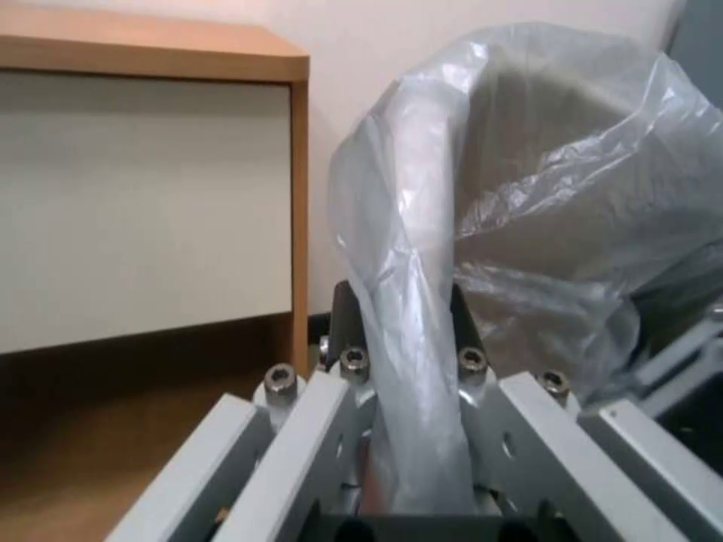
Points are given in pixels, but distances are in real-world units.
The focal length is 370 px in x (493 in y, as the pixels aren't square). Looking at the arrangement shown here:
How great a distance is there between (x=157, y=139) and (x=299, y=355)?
180mm

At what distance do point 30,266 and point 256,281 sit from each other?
14.9 centimetres

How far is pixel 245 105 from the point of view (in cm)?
25.4

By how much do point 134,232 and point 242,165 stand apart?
0.09m

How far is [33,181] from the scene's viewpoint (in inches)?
9.03

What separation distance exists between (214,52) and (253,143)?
2.15 inches

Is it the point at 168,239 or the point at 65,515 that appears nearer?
the point at 168,239

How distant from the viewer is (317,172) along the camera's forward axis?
2.041 feet

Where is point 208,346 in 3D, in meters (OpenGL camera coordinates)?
(-0.251, -0.097, -0.607)

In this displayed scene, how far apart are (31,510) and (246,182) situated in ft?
1.27

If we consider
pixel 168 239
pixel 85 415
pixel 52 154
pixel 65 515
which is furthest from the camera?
pixel 85 415

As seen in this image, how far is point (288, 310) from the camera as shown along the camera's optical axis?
0.32m

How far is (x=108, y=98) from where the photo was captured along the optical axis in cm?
22.6

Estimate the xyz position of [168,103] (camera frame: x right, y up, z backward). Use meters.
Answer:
(-0.125, 0.081, -0.238)

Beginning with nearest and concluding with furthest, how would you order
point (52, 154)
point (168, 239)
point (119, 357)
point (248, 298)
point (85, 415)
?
1. point (52, 154)
2. point (168, 239)
3. point (248, 298)
4. point (85, 415)
5. point (119, 357)

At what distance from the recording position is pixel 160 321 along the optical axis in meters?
0.29

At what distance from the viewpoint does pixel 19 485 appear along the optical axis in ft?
1.35

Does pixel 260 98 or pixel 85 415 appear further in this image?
pixel 85 415

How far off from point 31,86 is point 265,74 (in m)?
0.13

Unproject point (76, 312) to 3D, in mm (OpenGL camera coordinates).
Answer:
(-207, -24, -265)

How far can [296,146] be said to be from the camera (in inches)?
10.90

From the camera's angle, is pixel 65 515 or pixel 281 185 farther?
pixel 65 515

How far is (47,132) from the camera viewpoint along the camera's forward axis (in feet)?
0.73
